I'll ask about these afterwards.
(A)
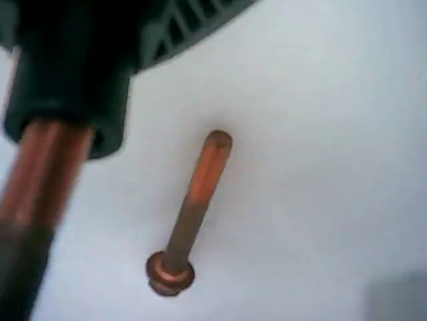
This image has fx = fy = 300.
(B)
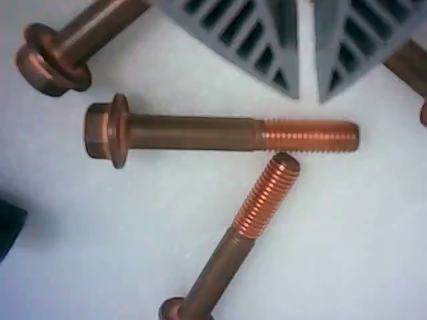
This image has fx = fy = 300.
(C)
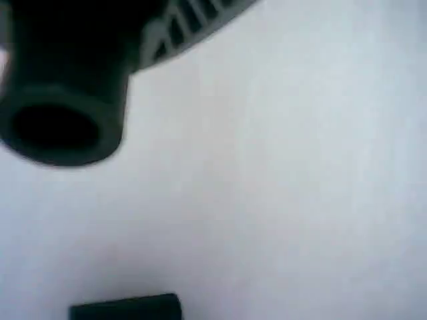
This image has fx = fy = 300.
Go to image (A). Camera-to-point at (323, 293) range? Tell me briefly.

Around 29.1 centimetres.

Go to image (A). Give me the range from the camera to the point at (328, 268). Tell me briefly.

29.1 centimetres from the camera.

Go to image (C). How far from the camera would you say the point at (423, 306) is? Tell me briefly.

About 22.2 centimetres.

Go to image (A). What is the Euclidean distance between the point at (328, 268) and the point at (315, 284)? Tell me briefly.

~1.9 centimetres

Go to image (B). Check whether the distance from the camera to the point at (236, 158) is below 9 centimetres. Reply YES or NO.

NO

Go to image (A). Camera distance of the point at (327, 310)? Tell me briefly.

Depth: 29.1 centimetres.

